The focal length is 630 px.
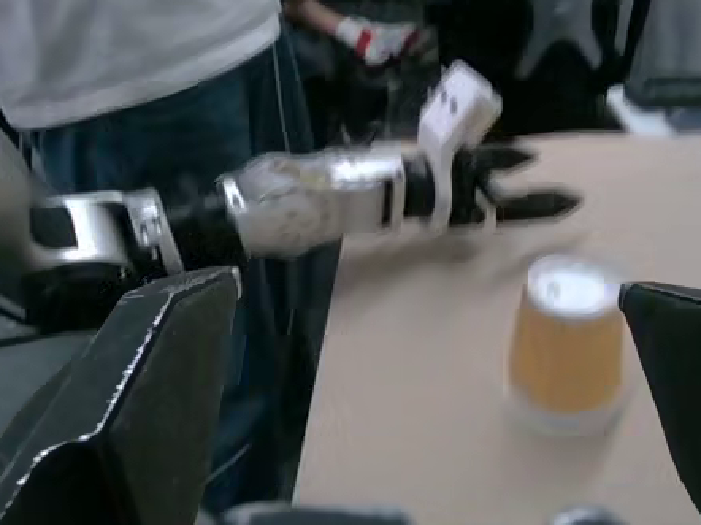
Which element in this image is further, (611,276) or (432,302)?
(432,302)

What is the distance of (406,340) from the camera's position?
16.32 inches

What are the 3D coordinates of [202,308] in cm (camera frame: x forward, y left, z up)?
(8.7, 2.0, -0.6)

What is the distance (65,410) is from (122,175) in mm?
685

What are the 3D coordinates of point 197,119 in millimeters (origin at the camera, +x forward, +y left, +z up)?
(693, 166, 156)

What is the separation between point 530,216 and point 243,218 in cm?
21.6

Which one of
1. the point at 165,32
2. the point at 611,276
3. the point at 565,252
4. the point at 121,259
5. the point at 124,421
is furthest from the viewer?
the point at 165,32

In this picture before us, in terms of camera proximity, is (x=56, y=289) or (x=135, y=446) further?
(x=56, y=289)

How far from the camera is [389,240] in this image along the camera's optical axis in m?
0.510

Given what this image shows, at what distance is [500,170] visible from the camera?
47.0 centimetres

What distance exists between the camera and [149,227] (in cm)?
39.6

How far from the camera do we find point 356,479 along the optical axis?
0.335m

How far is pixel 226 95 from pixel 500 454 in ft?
1.718

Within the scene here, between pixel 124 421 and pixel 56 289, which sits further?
pixel 56 289

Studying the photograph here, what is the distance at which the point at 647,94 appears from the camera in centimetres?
100.0

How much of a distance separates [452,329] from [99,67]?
44.9 cm

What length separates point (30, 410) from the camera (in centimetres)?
6.5

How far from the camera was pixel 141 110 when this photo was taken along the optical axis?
2.185ft

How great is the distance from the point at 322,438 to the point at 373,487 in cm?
4.4

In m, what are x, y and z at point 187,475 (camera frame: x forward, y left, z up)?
(0.079, 0.020, -0.026)

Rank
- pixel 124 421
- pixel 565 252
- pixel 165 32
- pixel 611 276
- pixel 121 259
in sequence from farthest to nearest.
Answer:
pixel 165 32 → pixel 565 252 → pixel 121 259 → pixel 611 276 → pixel 124 421

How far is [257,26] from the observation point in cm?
71.6

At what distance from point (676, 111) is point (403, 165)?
79.5 centimetres
